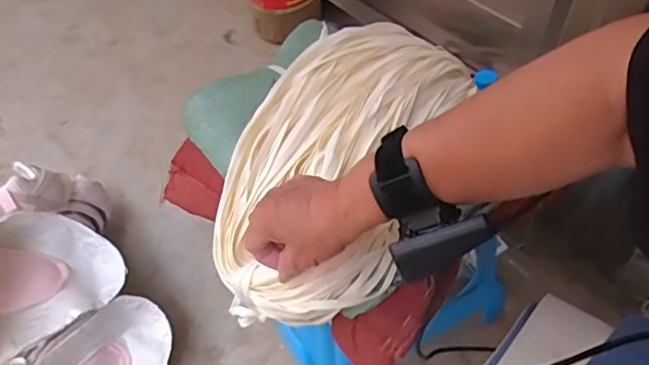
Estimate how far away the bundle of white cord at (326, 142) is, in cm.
58.0
